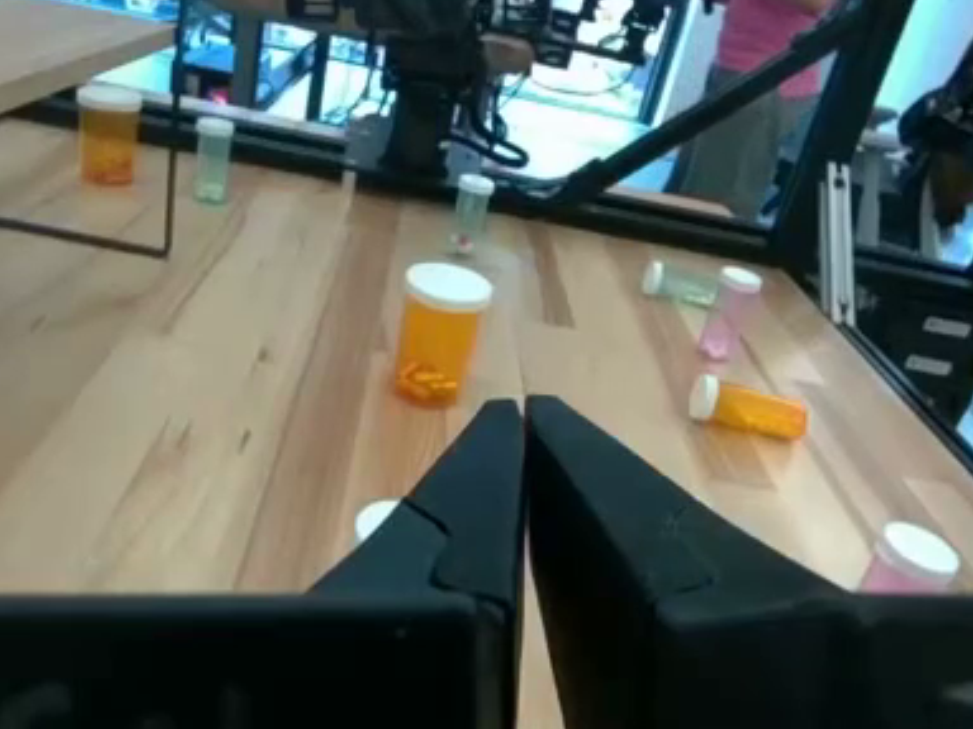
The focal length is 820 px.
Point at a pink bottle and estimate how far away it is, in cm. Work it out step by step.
Pixel: (736, 282)
Edge pixels: (717, 357), (744, 270)
Span in pixels = √((744 - 717)² + (357 - 270)²) = 91 px
True span ≈ 6.4 cm
Depth = focal length · true span / span in pixels = 820 · 6.4 / 91 = 57.7 cm
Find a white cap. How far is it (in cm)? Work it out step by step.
Pixel: (449, 287)
Edge pixels: (406, 287), (492, 287)
Span in pixels = 492 - 406 = 86 px
True span ≈ 4.5 cm
Depth = focal length · true span / span in pixels = 820 · 4.5 / 86 = 42.9 cm
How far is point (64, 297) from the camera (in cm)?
45.9
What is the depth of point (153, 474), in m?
0.34
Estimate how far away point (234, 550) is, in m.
0.32
